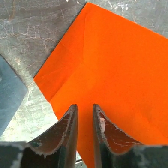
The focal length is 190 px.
Determine whether the orange paper at <159, 87> is positioned at a distance of less than 5 cm from the camera. (Y/N)
Answer:
N
Determine whether the spot at pixel <126, 88> is positioned at a distance of less than 8 cm from the camera. (Y/N)
Answer:
N
Determine whether the spot at pixel <157, 63> is positioned at a distance of less than 27 cm from the camera. (Y/N)
Answer:
Y
Determine whether the spot at pixel <24, 95> is positioned at a distance of less than 9.9 cm from the camera. (Y/N)
Answer:
N
Determine whether the spot at pixel <83, 31> is positioned at a distance of less than 12 cm from the camera. (Y/N)
Answer:
N
